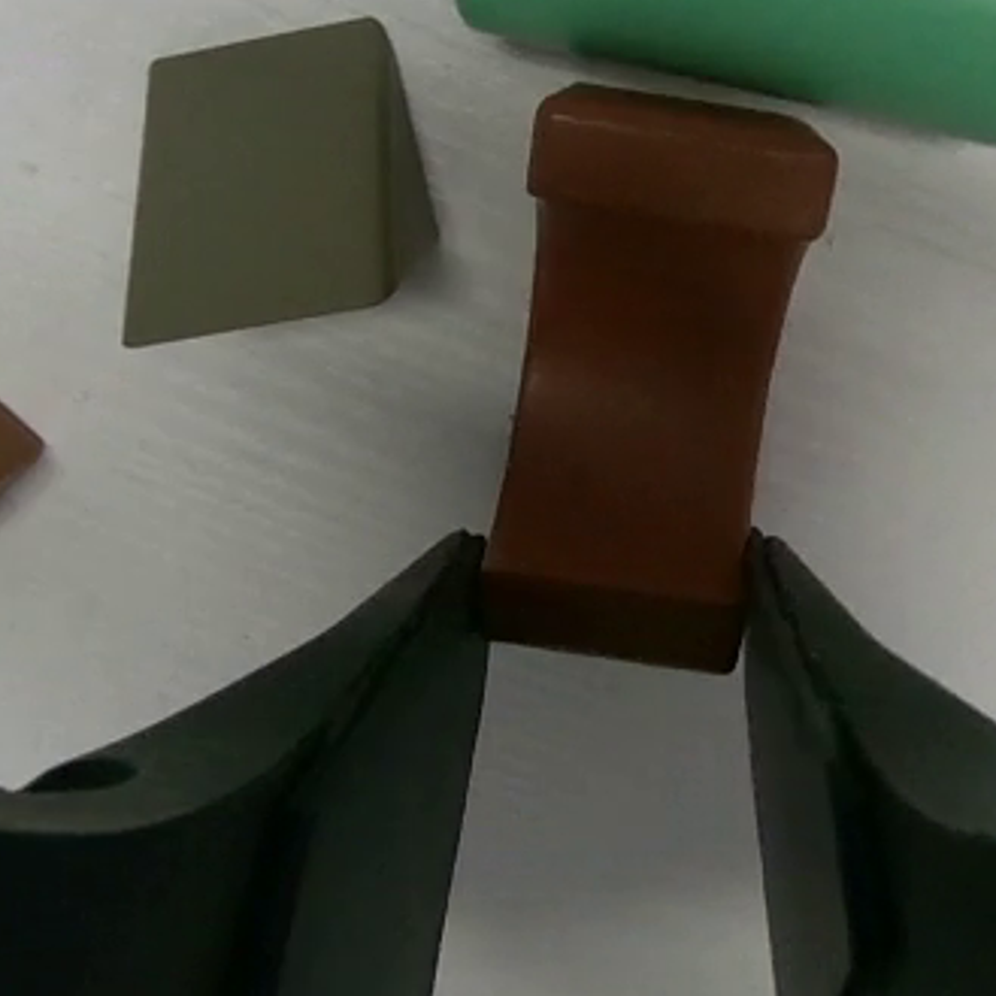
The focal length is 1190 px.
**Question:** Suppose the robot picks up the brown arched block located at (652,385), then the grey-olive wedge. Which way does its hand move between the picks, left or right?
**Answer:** Left

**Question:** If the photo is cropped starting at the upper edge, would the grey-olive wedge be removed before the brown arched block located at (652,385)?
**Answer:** Yes

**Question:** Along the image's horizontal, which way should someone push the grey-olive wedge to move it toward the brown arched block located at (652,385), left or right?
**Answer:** Right

